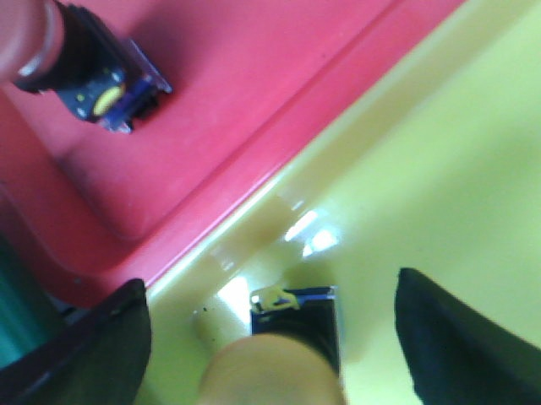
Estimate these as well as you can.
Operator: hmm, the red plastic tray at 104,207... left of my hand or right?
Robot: Should be left.
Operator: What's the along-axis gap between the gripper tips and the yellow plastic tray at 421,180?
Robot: Approx. 2.4 inches.
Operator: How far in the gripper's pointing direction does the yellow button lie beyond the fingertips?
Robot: Around 2.3 inches to go.
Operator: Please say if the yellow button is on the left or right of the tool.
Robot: Confirmed: left.
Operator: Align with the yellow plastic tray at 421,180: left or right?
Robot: Pretty sure it's right.
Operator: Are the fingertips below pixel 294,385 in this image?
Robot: No.
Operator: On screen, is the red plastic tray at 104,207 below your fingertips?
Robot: No.
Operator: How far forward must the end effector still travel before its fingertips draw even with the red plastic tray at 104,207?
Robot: Something like 3.2 inches.
